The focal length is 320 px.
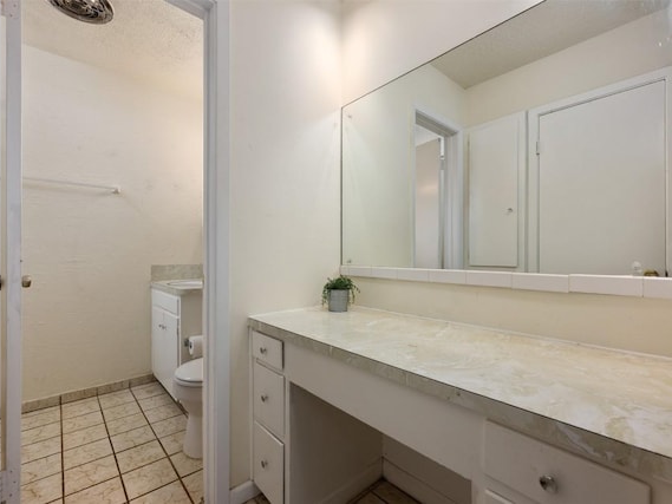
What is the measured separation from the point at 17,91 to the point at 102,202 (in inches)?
57.7

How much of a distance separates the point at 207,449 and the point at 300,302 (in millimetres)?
703

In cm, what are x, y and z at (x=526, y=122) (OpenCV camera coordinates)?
(65, -45, 113)

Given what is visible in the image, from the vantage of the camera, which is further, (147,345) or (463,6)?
(147,345)

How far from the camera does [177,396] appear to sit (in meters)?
1.56

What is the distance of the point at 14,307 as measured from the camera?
0.97m

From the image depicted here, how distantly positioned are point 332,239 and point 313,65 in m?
0.88

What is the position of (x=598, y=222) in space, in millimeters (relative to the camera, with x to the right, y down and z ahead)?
(782, -88, 987)

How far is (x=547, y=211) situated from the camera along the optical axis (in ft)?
3.56

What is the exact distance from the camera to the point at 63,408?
200 centimetres

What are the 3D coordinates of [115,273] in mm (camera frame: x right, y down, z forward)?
(-1657, 159, 2300)

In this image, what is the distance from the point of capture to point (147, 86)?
244cm

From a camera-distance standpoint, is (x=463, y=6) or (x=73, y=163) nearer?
(x=463, y=6)

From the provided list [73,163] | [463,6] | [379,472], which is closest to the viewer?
[463,6]

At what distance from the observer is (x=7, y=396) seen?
3.15 feet

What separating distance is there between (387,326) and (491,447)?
609 millimetres

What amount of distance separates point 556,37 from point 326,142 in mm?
979

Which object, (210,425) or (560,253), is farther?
(210,425)

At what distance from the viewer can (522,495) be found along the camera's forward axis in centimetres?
60

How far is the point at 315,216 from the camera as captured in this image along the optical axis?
5.27ft

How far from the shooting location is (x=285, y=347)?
3.79 ft

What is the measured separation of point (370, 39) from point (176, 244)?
2.07m

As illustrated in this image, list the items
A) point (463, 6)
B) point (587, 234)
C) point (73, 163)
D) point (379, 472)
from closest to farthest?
point (587, 234) → point (463, 6) → point (379, 472) → point (73, 163)
